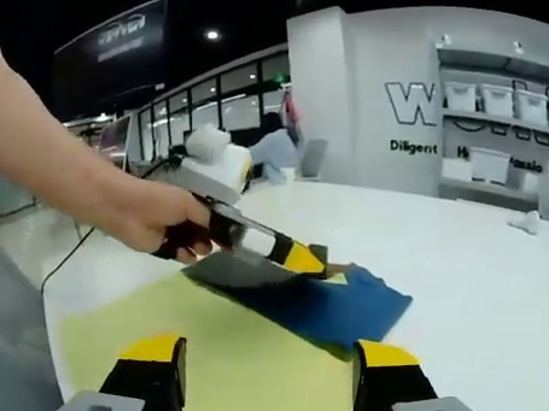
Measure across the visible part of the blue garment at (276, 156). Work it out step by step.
Actual size ~ 35.6 cm
Edges: (263, 167), (293, 145)
Size in pixels = sqrt((293 - 263)**2 + (167 - 145)**2) = 37 px
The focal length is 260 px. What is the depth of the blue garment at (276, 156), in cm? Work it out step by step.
Distance from the camera = focal length * actual size / size in pixels = 260 * 35.6 / 37 = 250.2 cm
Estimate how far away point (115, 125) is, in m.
0.802
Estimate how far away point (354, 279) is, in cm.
38.6
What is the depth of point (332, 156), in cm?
265.2
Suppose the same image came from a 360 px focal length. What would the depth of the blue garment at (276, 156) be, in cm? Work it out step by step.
Distance from the camera = focal length * actual size / size in pixels = 360 * 35.6 / 37 = 346.4 cm
